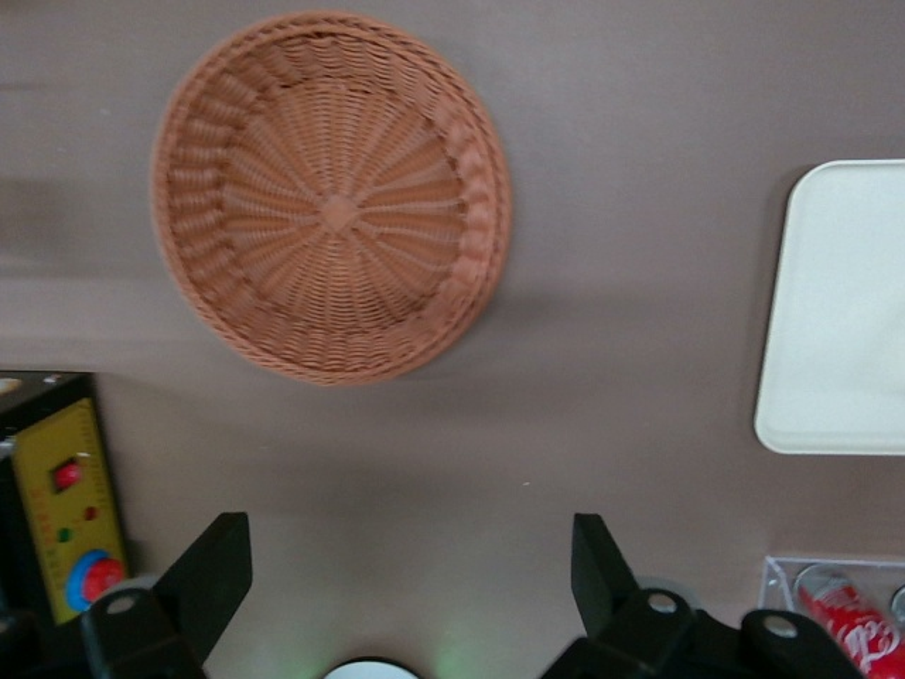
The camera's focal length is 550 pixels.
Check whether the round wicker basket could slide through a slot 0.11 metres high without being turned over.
yep
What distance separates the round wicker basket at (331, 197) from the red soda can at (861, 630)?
0.603 metres
